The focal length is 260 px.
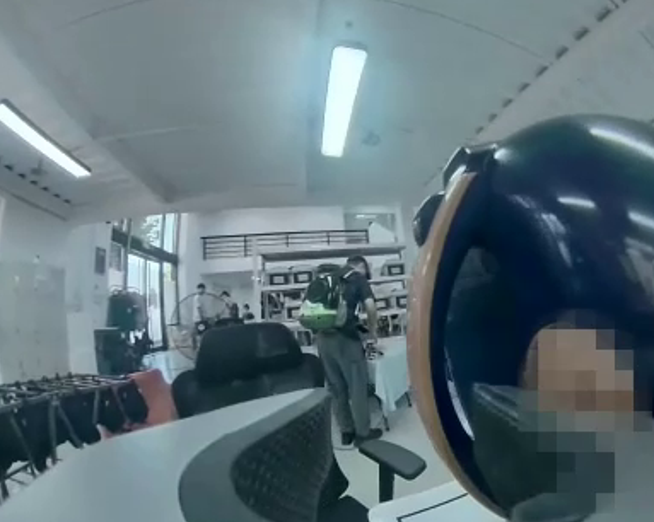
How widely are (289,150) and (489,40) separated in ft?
6.892

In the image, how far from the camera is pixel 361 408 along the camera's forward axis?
6.176ft

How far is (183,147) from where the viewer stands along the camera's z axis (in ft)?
8.228

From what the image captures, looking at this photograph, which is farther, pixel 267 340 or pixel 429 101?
pixel 429 101

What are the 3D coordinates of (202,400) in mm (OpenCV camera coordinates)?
(-408, 422, 755)

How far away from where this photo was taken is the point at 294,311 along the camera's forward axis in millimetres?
3054

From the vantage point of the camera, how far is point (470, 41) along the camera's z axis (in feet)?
4.259

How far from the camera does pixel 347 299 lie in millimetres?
1951

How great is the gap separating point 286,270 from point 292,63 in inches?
83.23

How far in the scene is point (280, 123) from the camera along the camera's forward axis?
2276mm

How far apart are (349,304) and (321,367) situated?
1.019 m

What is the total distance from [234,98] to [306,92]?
0.604 m

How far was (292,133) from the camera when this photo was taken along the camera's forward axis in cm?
242.2

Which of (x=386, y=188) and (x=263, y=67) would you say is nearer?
(x=263, y=67)

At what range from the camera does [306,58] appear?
1.428 metres

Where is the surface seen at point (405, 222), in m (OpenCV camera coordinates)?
(1.144, -0.584, 3.673)

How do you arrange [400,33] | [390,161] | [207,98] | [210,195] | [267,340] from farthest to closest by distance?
[210,195], [390,161], [207,98], [400,33], [267,340]

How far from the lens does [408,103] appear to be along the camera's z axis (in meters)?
2.018

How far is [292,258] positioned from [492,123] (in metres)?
2.800

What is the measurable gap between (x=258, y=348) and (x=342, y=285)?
46.93 inches

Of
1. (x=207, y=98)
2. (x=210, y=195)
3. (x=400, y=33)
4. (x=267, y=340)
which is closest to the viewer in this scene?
(x=267, y=340)

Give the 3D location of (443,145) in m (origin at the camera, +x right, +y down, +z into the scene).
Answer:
(1.292, -1.383, 2.652)

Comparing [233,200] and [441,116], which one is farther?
[233,200]
